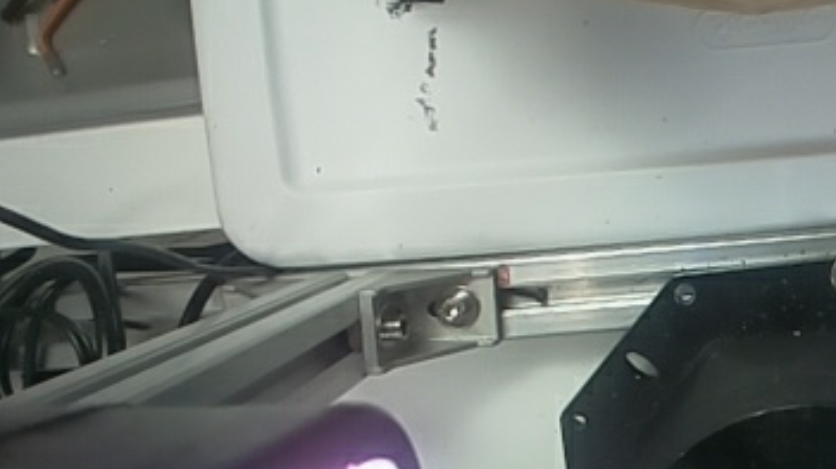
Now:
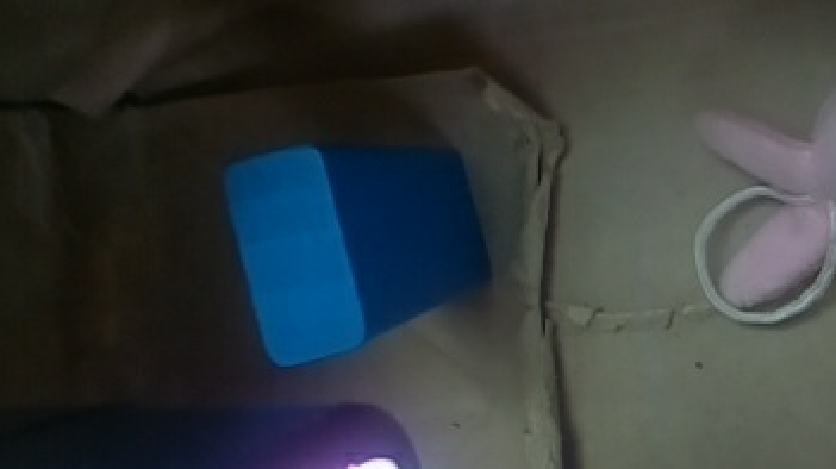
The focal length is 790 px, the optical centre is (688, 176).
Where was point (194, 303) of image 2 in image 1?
out of view
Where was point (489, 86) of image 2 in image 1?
out of view
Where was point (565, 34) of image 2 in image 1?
out of view
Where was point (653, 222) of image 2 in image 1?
out of view
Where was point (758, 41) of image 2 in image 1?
out of view
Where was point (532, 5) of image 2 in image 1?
out of view
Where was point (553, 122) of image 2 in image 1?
out of view
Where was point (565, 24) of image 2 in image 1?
out of view
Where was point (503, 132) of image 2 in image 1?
out of view
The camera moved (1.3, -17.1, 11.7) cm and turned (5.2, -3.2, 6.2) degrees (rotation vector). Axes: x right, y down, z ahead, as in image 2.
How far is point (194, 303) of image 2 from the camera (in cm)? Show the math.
In image 1: out of view, so can't triangulate
Estimated depth ≈ 17.2 cm
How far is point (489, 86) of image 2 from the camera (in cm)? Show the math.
In image 1: out of view, so can't triangulate
Estimated depth ≈ 16.6 cm
